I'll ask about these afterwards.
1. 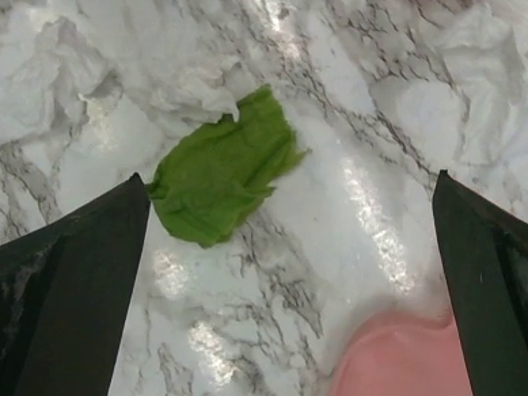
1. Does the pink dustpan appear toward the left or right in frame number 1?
right
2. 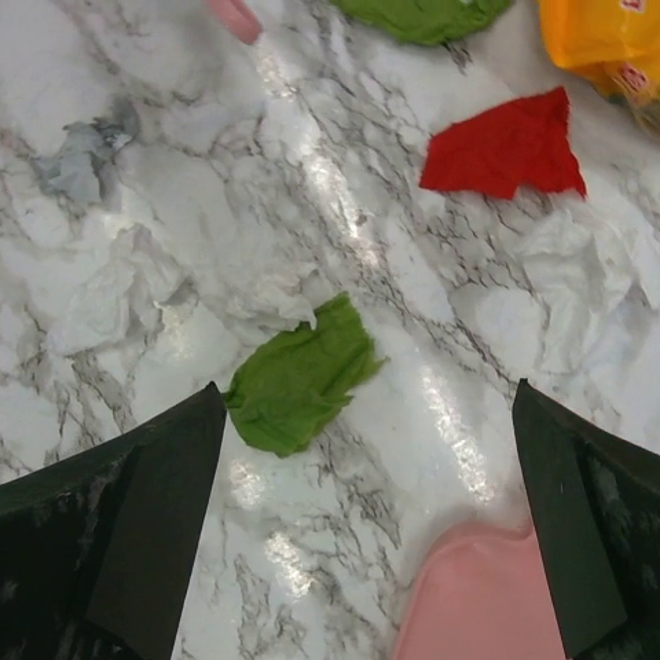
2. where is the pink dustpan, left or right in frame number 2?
right
